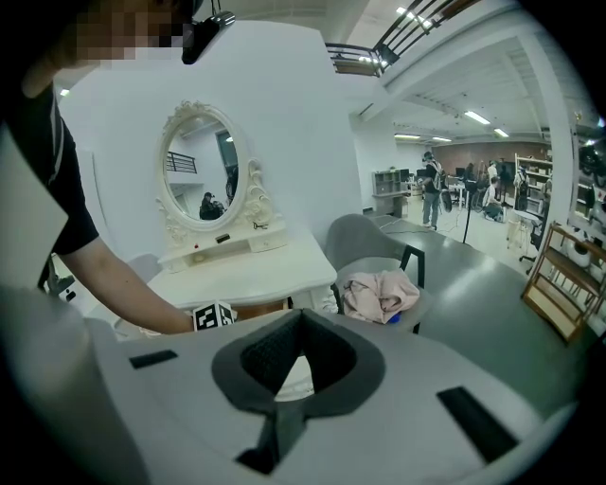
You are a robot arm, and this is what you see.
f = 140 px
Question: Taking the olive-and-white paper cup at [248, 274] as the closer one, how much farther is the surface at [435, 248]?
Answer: not in the image

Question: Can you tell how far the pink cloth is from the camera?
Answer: around 57.6 centimeters

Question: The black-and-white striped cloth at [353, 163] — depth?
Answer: black-and-white striped cloth not found

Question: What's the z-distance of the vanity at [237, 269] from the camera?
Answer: around 53.1 centimeters

